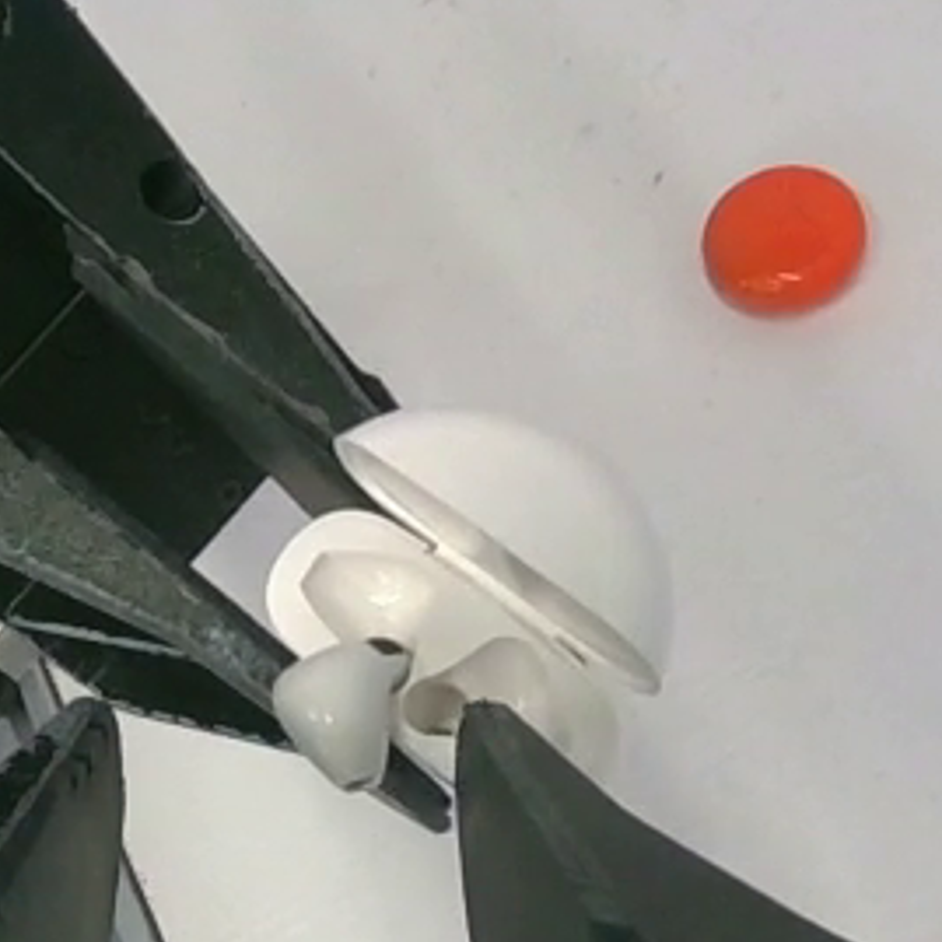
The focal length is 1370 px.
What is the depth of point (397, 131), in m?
0.516
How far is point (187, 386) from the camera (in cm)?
21.9
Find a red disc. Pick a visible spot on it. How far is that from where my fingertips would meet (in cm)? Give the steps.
Where the fingertips would meet: pixel (289, 728), depth ≈ 14.9 cm
Red disc: pixel (782, 239), depth ≈ 42.2 cm
Ahead = object depth - fingertip depth = 42.2 - 14.9 = 27.3 cm
Right of the fingertips ≈ 15.1 cm
Down from the fingertips ≈ -11.9 cm
Total distance = √(ahead² + right² + down²) = √(27.3² + 15.1² + (-11.9)²) = 33.4 cm
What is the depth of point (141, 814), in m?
0.454
